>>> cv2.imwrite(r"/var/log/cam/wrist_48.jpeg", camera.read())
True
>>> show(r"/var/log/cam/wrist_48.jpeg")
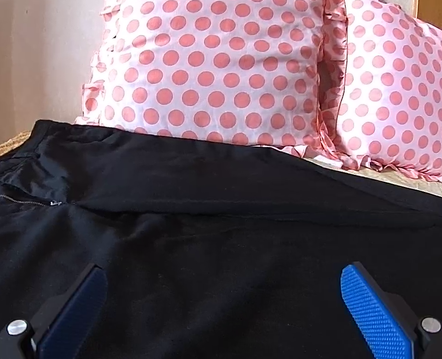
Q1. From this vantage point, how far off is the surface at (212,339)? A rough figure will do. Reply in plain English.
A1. Approximately 155 mm.

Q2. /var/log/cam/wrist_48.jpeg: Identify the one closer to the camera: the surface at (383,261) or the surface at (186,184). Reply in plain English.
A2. It's the surface at (383,261).

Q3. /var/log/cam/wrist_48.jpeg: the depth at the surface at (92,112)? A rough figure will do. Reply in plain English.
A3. 534 mm or so.

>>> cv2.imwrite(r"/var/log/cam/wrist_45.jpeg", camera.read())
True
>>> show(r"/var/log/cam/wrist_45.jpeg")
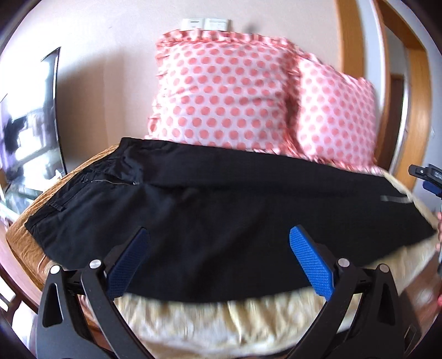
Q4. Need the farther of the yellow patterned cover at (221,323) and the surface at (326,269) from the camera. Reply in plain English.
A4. The yellow patterned cover at (221,323) is the more distant one.

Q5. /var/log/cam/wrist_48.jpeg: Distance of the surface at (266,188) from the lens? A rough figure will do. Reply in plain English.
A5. Around 312 mm.

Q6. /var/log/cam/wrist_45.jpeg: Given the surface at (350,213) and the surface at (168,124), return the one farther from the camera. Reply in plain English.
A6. The surface at (168,124) is further away.

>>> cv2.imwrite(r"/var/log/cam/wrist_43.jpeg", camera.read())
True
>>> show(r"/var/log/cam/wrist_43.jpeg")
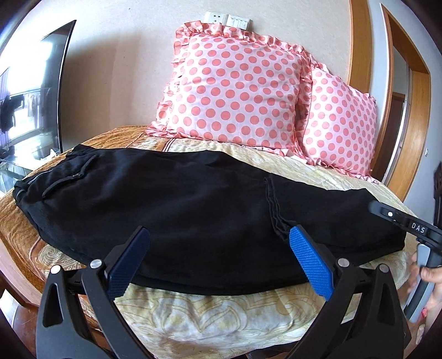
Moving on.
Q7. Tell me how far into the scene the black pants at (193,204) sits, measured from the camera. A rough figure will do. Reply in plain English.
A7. It's 201 mm away.

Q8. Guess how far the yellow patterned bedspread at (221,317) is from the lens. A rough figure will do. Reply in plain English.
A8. I'd say 94 mm.

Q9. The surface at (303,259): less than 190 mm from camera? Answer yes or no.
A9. yes

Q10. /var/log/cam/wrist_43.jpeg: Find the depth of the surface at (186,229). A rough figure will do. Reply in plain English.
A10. Close to 164 mm.

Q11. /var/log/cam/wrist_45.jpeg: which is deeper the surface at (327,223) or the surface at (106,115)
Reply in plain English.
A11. The surface at (106,115) is further.

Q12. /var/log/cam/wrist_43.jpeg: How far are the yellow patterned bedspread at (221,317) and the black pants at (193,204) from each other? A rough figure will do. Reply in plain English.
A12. Somewhere around 133 mm.

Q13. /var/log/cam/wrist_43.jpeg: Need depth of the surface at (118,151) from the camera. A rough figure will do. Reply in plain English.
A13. 254 mm from the camera.

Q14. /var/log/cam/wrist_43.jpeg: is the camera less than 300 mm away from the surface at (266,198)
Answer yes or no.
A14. yes

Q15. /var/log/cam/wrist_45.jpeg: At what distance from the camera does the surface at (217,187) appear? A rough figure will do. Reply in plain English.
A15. Depth: 297 mm.

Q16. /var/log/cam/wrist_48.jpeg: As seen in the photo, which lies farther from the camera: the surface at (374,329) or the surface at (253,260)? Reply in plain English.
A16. The surface at (253,260) is deeper.

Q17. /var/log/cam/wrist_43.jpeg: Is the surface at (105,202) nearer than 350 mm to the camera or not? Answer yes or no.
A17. yes

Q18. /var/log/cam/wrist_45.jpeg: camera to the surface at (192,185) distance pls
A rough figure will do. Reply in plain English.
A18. The surface at (192,185) sits about 290 mm away.

